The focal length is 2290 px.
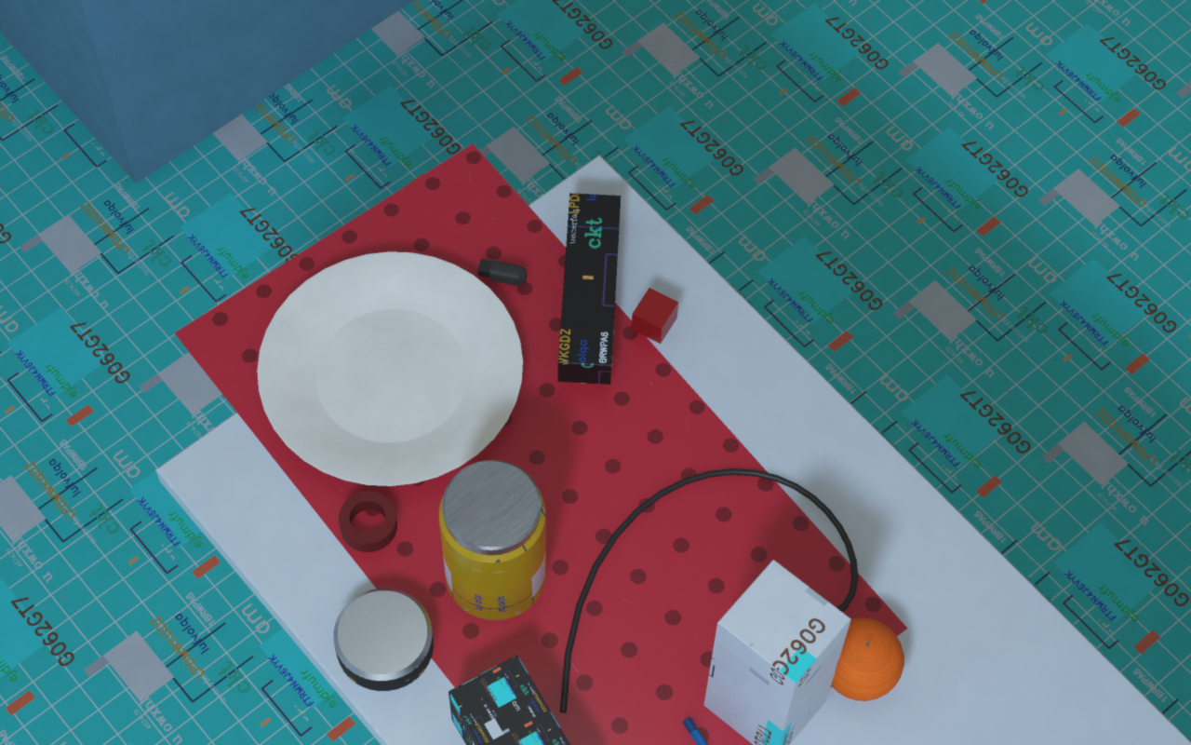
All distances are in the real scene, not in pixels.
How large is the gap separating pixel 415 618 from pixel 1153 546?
1.360 m

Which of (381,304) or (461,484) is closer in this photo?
(461,484)

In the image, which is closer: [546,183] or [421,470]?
[421,470]

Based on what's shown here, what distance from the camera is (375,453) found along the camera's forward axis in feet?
6.806

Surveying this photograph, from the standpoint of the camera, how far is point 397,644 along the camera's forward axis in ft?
6.434

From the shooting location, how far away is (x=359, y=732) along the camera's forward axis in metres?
2.869

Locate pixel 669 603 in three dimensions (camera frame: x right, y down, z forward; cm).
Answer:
(6.5, 20.4, 202.0)

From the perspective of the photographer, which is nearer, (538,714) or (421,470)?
(538,714)

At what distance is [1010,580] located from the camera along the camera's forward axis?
203.5 centimetres

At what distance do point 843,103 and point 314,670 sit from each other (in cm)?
113.1

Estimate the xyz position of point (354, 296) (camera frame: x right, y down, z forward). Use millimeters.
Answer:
(-227, -71, 2149)

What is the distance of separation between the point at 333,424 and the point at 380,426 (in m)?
0.043

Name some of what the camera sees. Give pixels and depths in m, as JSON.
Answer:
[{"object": "plug", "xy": [502, 272], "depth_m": 2.155}, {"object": "jar", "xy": [493, 539], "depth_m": 1.879}]

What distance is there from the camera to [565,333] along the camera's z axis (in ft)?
6.895

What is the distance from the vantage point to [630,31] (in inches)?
133.02

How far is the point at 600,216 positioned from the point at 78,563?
1.126 m

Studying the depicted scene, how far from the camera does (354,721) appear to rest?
9.434 feet

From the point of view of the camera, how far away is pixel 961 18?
3399 millimetres
